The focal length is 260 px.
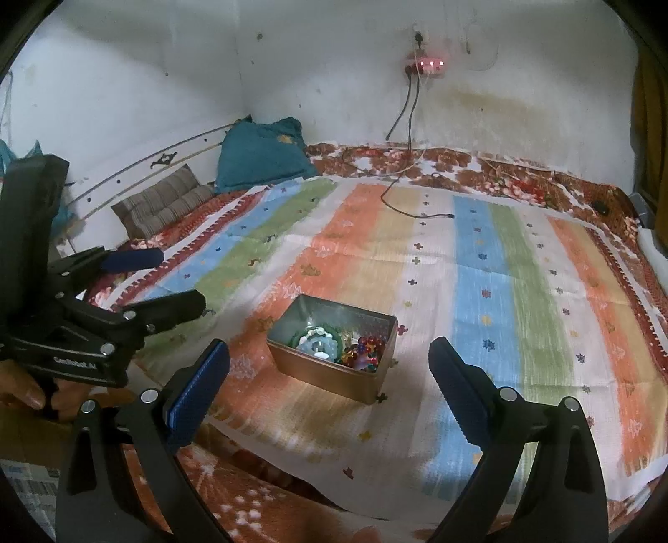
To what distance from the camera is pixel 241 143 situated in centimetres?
102.5

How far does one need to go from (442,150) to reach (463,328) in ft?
2.876

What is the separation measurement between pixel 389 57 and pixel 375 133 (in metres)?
0.383

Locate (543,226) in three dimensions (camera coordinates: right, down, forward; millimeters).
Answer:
(618, -137, 557)

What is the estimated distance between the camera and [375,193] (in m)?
0.748

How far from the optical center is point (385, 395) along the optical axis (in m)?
0.282

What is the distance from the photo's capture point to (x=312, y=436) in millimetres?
239

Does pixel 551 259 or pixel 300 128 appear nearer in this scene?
pixel 551 259

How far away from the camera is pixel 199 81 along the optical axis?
0.869 meters

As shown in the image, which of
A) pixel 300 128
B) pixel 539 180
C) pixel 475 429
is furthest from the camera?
pixel 300 128

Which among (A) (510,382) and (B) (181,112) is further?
(B) (181,112)

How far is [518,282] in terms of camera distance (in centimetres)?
40.2

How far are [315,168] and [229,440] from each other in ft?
3.166

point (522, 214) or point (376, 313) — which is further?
point (522, 214)

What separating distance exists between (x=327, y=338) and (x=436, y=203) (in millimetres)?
533

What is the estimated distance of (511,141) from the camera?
78.9 centimetres

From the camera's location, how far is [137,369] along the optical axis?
0.186 meters

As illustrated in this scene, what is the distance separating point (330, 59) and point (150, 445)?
1327 millimetres

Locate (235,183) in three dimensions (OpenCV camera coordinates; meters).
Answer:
(-0.379, -0.348, 0.899)

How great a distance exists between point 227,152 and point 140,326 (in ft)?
3.784

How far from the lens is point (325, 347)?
346 millimetres

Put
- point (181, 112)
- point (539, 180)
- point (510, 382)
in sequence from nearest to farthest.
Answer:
point (510, 382) → point (539, 180) → point (181, 112)

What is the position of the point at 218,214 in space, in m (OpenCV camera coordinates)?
(-0.371, -0.191, 0.758)
